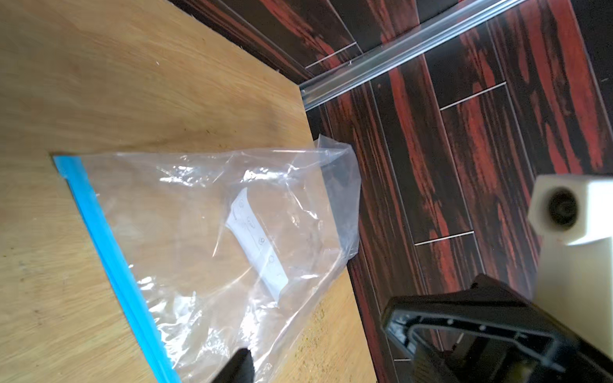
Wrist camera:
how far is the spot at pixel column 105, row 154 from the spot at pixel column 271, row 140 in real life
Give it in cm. Approx. 24.3 centimeters
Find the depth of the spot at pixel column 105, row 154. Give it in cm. Approx. 22.4 centimeters
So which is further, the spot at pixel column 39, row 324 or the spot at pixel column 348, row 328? The spot at pixel column 348, row 328
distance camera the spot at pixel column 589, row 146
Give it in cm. Approx. 38.3 centimeters
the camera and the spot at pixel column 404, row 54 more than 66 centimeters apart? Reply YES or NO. NO
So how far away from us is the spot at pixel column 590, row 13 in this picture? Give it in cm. Approx. 38.6 centimeters
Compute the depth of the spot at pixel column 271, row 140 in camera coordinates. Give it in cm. Approx. 43.9 centimeters
